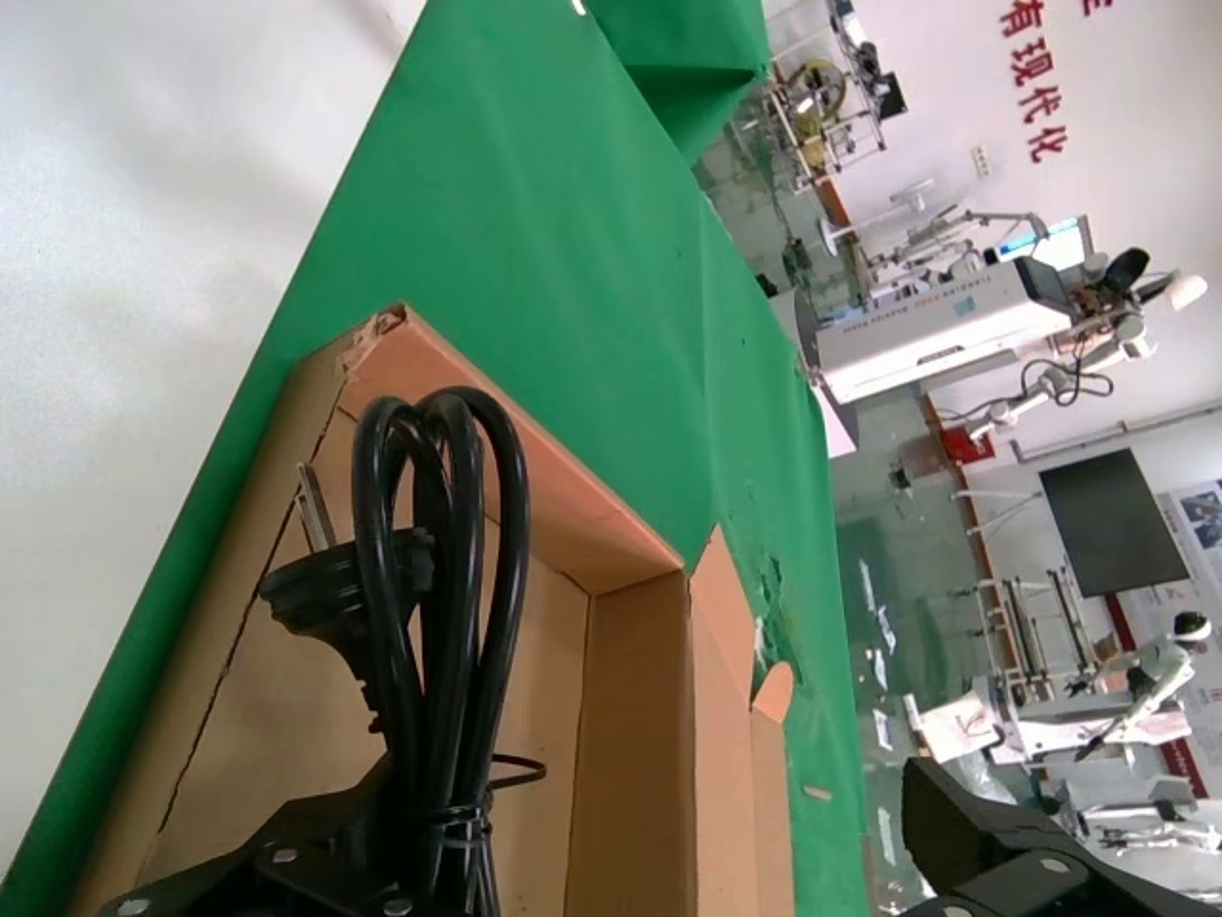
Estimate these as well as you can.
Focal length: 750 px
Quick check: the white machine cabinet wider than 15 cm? Yes
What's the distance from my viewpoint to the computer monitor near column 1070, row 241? 451.6 cm
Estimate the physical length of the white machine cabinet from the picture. 99.2 cm
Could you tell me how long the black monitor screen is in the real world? 107.8 cm
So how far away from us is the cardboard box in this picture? 28.5 cm
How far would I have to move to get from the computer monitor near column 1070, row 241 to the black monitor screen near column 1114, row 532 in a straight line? 249.2 cm
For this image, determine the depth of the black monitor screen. 573.3 cm
